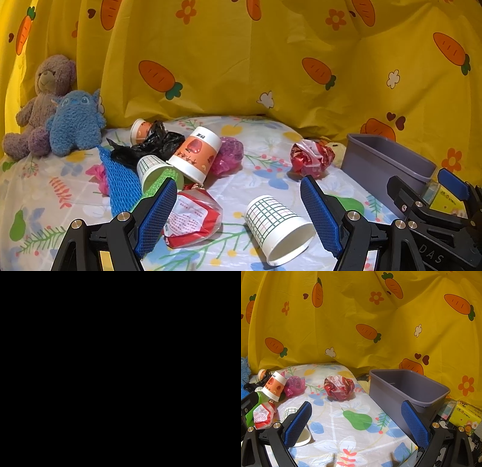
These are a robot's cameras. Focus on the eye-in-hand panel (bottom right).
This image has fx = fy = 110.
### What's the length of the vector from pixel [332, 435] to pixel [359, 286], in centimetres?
~67.7 centimetres

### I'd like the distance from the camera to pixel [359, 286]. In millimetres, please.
Close to 483 millimetres.

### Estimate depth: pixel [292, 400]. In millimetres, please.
That's 299 millimetres.

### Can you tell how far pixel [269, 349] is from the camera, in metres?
Looks like 0.456 metres.

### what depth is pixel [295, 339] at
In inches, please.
Roughly 18.8 inches from the viewpoint.

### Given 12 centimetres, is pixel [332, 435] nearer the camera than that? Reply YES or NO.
NO

